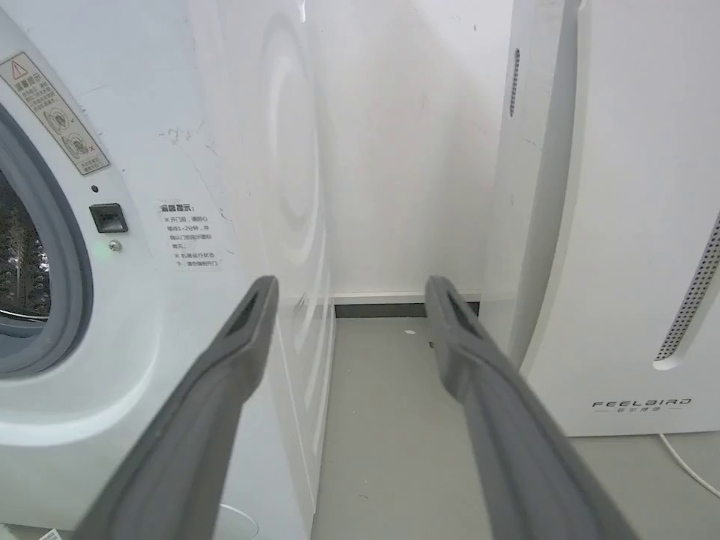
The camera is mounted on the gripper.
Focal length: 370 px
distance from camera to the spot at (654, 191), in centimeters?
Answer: Depth: 37.8 centimeters.
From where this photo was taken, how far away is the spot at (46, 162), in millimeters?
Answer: Maybe 245 millimeters.
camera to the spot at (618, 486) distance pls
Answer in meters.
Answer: I'd say 0.545 meters.
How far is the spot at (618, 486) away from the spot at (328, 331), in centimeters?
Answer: Straight line: 52.9 centimeters.
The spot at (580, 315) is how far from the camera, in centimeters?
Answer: Depth: 46.2 centimeters.
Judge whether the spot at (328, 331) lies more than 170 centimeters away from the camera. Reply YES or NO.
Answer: NO
